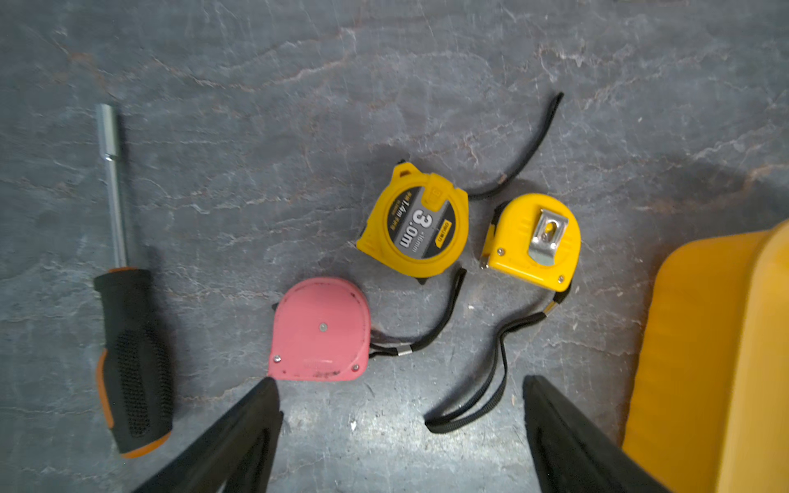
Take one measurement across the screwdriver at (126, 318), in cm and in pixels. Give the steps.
Real size ≈ 19.8 cm
Opposite edges: (101, 104), (143, 454)
Size in pixels = √((143 - 101)² + (454 - 104)²) = 353 px
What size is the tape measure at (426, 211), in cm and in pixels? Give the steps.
Real size ≈ 5.9 cm
Opposite edges: (396, 270), (444, 178)
Size in pixels = √((444 - 396)² + (270 - 178)²) = 104 px
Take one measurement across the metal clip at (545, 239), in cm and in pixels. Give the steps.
Real size ≈ 3.2 cm
Opposite edges: (538, 263), (555, 213)
Size in pixels = √((555 - 538)² + (263 - 213)²) = 53 px
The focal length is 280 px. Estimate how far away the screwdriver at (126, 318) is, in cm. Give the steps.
Depth = focal length × real size / size in pixels = 280 × 19.8 / 353 = 15.7 cm
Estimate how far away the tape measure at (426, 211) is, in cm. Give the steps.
Depth = focal length × real size / size in pixels = 280 × 5.9 / 104 = 15.9 cm
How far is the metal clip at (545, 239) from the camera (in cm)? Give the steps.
Depth = focal length × real size / size in pixels = 280 × 3.2 / 53 = 16.9 cm
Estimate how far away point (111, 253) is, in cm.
17.7
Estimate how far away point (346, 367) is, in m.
0.163
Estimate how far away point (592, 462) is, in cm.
6.3
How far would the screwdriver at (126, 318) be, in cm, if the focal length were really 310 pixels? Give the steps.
Depth = focal length × real size / size in pixels = 310 × 19.8 / 353 = 17.4 cm
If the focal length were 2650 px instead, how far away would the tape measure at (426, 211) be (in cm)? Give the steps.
Depth = focal length × real size / size in pixels = 2650 × 5.9 / 104 = 150.3 cm
